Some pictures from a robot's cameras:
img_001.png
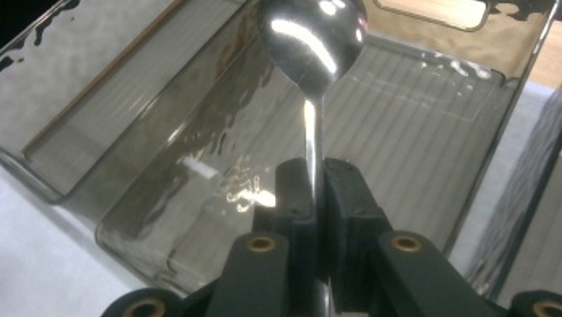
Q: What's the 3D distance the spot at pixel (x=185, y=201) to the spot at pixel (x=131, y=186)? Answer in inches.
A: 2.9 inches
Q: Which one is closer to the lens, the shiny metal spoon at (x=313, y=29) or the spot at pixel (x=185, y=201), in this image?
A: The shiny metal spoon at (x=313, y=29)
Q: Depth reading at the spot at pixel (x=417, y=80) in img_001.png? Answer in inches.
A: 11.1 inches
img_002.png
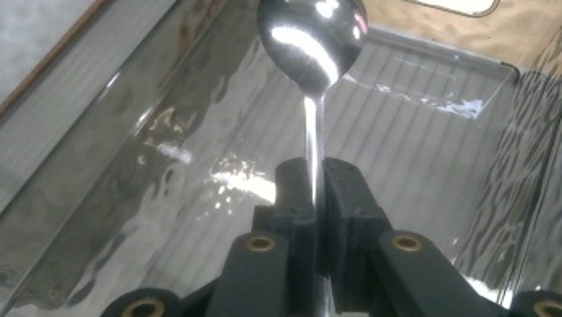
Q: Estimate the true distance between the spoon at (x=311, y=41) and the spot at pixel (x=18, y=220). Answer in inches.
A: 5.7 inches
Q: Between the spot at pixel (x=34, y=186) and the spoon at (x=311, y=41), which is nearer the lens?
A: The spoon at (x=311, y=41)
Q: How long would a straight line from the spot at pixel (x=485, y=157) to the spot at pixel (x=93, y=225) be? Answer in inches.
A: 8.2 inches
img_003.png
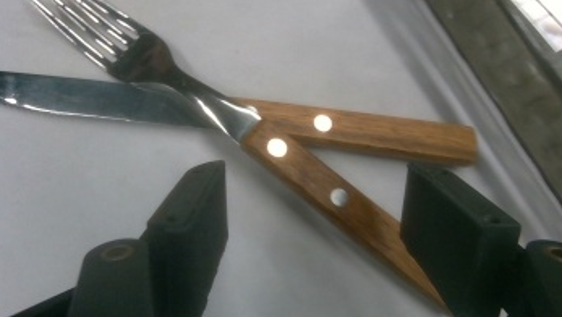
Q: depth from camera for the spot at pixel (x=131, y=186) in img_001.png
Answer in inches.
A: 7.5 inches
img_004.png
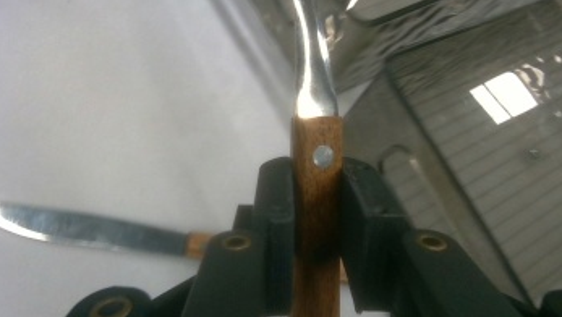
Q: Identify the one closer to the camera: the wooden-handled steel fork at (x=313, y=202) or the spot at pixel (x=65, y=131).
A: The wooden-handled steel fork at (x=313, y=202)
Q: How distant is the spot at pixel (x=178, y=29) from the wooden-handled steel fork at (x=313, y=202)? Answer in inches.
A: 7.1 inches
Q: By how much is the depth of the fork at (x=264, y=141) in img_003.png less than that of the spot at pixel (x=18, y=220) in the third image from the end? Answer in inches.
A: 1.3 inches
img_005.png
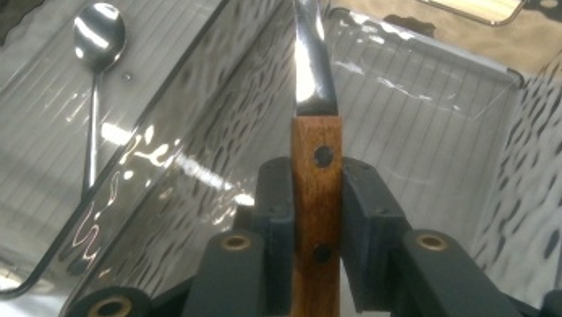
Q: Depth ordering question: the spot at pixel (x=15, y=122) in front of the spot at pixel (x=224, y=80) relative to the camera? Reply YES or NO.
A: NO
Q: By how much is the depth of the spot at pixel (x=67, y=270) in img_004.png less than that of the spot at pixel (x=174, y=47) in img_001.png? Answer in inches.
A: 7.0 inches
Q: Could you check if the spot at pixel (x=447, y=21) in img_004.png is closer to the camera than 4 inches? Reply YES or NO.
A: NO
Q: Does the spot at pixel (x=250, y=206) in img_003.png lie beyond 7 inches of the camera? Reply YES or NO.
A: NO
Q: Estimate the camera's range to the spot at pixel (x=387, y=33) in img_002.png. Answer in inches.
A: 9.7 inches
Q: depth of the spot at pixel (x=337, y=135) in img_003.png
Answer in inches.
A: 5.2 inches
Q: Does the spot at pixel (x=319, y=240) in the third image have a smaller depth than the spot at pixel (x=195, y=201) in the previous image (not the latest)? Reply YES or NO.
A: YES
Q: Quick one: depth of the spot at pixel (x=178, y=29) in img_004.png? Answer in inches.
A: 8.9 inches
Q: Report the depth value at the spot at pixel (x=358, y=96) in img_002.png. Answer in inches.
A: 9.0 inches
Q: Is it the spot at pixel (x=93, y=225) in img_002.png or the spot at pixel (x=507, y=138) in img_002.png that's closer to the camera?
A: The spot at pixel (x=93, y=225) in img_002.png
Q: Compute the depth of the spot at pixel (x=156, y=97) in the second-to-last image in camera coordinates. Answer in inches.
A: 8.2 inches
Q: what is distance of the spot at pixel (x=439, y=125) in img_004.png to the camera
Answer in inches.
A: 9.3 inches
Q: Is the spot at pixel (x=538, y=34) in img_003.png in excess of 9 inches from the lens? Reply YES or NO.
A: NO
